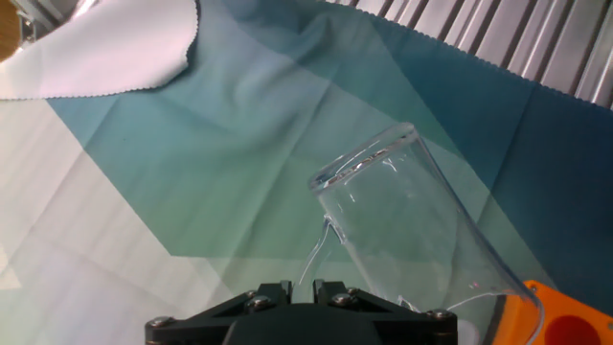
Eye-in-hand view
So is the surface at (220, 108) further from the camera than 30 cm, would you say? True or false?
true
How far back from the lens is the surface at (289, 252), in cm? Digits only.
46.5
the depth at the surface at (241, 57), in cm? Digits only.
54.6
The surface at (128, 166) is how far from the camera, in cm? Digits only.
51.6
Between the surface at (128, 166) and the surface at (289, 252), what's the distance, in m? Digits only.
0.221
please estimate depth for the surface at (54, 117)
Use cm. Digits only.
54.7
